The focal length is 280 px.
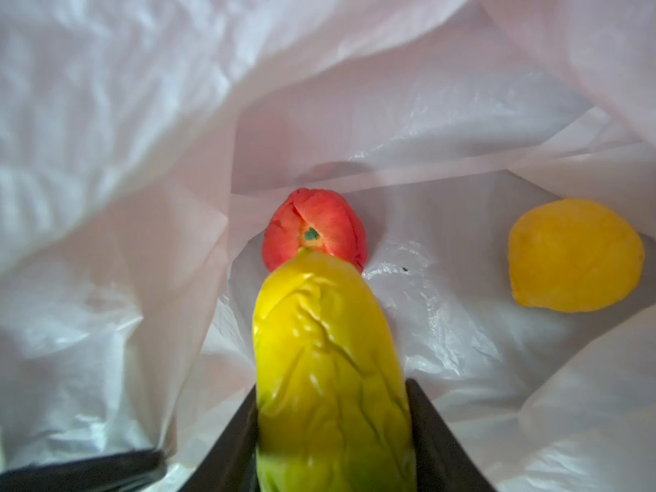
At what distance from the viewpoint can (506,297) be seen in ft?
0.580

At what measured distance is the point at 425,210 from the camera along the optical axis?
0.198 metres

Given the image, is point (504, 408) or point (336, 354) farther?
point (504, 408)

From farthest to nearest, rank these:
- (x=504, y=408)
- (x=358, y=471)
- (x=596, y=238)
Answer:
(x=504, y=408), (x=596, y=238), (x=358, y=471)

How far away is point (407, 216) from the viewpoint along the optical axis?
203mm

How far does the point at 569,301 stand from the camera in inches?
5.10

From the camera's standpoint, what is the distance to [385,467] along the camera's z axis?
63mm

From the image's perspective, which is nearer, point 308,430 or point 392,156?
point 308,430

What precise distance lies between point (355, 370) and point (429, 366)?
0.148 metres

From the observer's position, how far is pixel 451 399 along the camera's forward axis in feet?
0.609

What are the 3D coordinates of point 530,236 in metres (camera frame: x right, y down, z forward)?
(0.101, -0.005, 0.136)

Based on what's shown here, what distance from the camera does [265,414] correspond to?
0.070 m

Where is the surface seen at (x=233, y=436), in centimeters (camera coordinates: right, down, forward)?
(-2.2, 4.1, 6.4)

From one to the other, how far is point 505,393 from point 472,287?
6.4 cm

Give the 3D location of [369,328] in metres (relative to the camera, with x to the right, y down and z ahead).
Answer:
(0.011, 0.020, 0.074)

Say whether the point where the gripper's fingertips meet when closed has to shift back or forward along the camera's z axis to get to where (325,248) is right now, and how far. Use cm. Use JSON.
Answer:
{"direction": "forward", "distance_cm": 5.8}

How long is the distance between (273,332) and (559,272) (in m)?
0.133

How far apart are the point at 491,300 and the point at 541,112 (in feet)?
0.383

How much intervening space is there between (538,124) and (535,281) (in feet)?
0.335

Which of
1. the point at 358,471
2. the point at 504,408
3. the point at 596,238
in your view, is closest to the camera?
the point at 358,471

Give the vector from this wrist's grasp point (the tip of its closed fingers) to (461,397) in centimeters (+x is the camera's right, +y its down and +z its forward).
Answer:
(8.7, 4.4, 8.7)

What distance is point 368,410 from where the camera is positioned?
0.065m

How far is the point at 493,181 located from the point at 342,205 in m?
0.105

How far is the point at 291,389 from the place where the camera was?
0.223 ft

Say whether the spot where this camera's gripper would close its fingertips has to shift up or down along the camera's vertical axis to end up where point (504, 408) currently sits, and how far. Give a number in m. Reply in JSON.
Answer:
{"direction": "down", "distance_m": 0.046}

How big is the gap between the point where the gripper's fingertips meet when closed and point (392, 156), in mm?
167

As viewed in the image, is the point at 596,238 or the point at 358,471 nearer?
the point at 358,471
